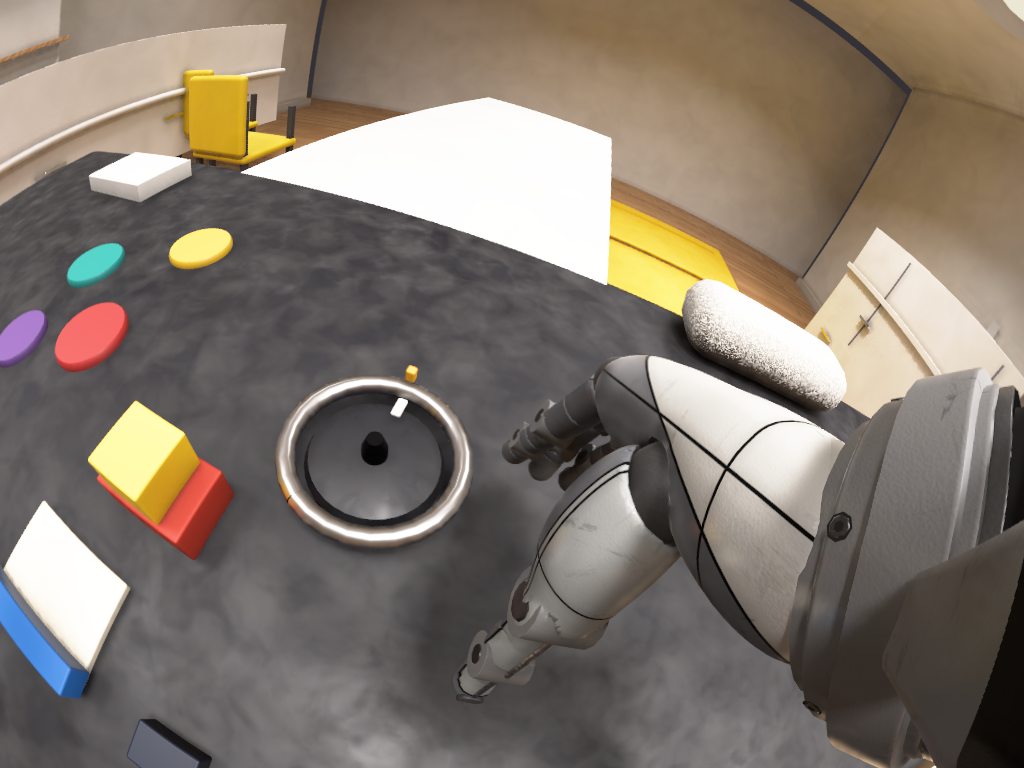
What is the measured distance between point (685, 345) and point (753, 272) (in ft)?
13.04

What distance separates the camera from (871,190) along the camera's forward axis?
2.89 metres

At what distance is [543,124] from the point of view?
5.089ft

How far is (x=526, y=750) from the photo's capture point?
0.599 feet

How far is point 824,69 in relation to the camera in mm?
2664

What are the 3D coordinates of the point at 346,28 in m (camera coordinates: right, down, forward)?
(-2.109, -4.529, 3.506)

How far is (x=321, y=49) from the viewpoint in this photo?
3.72 meters

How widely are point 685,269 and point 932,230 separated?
256.0 cm

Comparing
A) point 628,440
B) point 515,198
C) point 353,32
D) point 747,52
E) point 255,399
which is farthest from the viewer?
point 353,32

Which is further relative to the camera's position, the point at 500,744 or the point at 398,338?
the point at 398,338

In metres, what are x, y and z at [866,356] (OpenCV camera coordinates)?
(2.144, -0.166, 1.817)

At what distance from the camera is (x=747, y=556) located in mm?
52

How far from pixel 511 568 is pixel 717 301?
1.408 feet

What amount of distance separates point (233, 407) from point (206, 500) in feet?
0.35

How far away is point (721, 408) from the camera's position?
2.94 inches

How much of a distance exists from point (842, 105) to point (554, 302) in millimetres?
5469

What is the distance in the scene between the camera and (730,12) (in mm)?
2637

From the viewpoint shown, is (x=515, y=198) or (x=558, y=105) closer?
(x=515, y=198)

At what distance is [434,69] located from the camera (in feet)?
12.59

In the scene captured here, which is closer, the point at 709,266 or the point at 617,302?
the point at 617,302

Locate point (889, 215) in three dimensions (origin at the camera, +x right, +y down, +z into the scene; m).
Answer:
(3.796, -1.695, 2.606)

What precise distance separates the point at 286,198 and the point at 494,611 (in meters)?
0.64

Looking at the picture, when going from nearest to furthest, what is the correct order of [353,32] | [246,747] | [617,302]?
1. [246,747]
2. [617,302]
3. [353,32]
